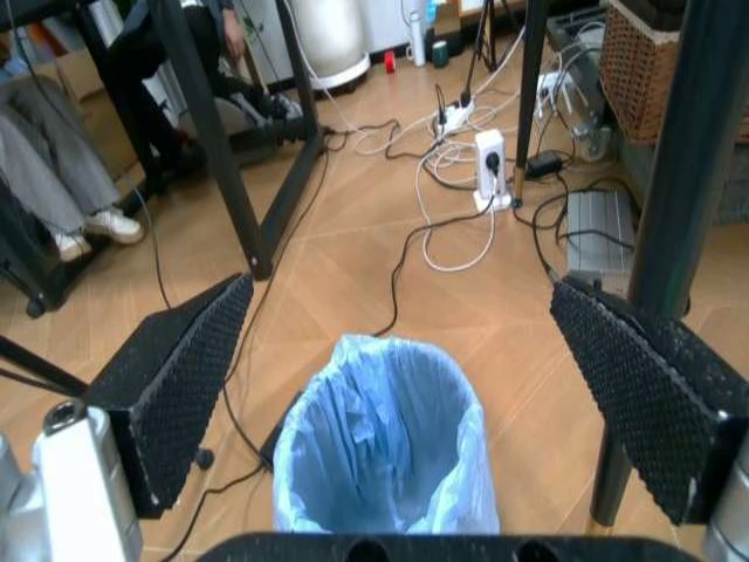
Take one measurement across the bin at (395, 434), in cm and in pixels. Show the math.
Actual size ≈ 25.1 cm
Endpoints: (276, 433), (486, 435)
Size in pixels = sqrt((486 - 276)^2 + (435 - 433)^2) = 210 px
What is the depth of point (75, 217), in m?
1.323
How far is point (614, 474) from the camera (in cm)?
41.6
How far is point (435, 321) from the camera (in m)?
0.872
